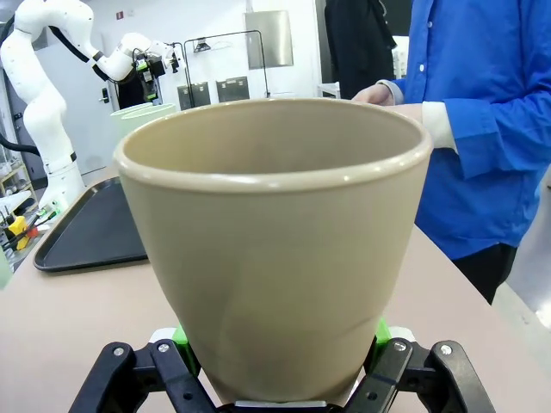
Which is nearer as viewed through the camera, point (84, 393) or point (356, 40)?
point (84, 393)

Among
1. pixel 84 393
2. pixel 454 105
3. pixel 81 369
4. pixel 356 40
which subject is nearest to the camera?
pixel 84 393

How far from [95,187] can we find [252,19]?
3.849 meters

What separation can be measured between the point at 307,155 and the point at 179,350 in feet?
0.284

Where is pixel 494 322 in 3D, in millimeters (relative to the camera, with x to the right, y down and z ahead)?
(190, 95, 219)

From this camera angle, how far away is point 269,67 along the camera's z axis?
3894mm

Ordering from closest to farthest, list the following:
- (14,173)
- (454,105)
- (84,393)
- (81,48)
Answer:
(84,393) → (454,105) → (81,48) → (14,173)

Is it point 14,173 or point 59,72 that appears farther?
point 59,72

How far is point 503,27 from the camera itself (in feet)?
1.029

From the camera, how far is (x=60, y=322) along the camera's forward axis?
27.0 centimetres

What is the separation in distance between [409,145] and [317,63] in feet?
14.646

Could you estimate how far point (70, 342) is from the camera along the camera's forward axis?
0.247m

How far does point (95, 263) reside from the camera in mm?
353

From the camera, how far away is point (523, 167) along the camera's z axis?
1.184 feet

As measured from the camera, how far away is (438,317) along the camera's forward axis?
0.240 m

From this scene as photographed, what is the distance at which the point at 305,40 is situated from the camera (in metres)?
3.809

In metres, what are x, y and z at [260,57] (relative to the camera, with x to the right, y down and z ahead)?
(-0.259, -2.099, 3.799)

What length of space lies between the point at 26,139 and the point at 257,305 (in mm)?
5581

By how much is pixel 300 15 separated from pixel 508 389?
176.30 inches

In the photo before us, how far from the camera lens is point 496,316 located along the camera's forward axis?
0.225m

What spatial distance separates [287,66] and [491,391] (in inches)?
170.68

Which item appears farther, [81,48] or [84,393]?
[81,48]

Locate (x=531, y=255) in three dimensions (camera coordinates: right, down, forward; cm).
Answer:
(165.6, 26.6, 156.8)
